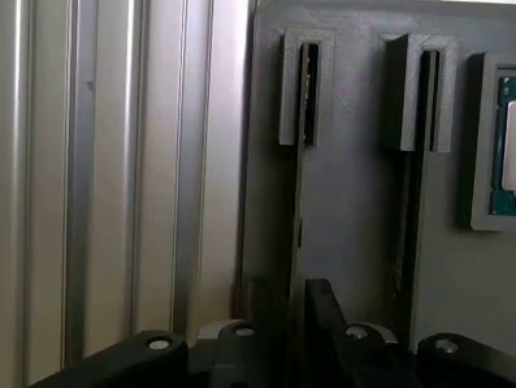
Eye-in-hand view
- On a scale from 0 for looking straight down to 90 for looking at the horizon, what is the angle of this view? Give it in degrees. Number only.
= 9
